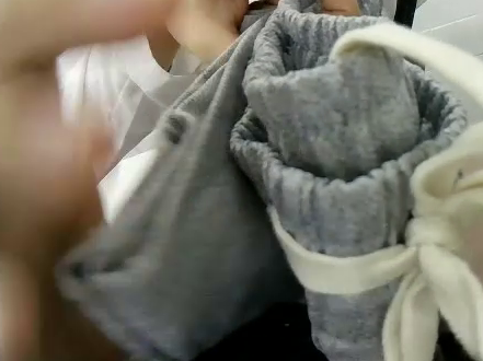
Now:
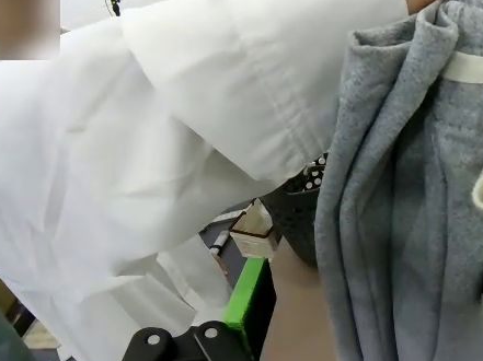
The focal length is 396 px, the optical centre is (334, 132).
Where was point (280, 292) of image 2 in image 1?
hidden
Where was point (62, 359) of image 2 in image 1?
out of view
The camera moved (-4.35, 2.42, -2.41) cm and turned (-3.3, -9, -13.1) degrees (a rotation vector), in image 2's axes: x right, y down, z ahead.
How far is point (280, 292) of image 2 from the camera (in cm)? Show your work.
Match in image 1: hidden, so can't triangulate
Depth ≈ 64.7 cm
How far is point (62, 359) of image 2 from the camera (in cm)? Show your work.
Match in image 1: out of view, so can't triangulate
Depth ≈ 151.3 cm
